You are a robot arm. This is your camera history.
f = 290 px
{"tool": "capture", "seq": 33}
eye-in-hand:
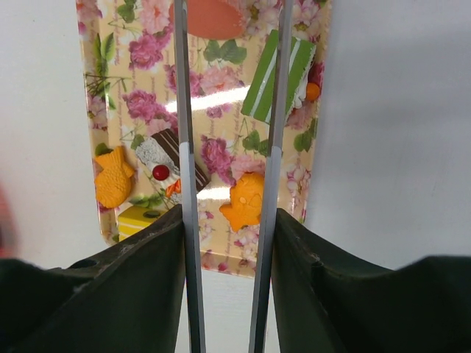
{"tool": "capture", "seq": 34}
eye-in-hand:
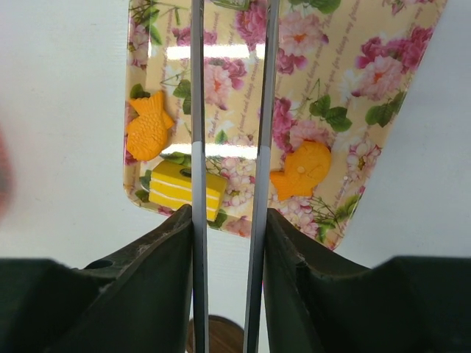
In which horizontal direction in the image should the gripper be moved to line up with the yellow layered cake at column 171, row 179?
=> left
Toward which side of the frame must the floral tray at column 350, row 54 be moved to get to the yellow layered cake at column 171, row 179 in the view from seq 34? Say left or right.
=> left
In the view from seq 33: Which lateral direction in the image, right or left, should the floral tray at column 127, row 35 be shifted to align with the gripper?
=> right
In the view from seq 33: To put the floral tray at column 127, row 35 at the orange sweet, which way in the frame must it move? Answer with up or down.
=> down
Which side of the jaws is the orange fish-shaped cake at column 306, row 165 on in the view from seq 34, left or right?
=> right
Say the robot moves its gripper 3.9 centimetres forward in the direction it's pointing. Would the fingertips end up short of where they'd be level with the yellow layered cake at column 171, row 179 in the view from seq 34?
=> yes
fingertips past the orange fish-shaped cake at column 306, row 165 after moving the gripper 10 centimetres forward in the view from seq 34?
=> yes
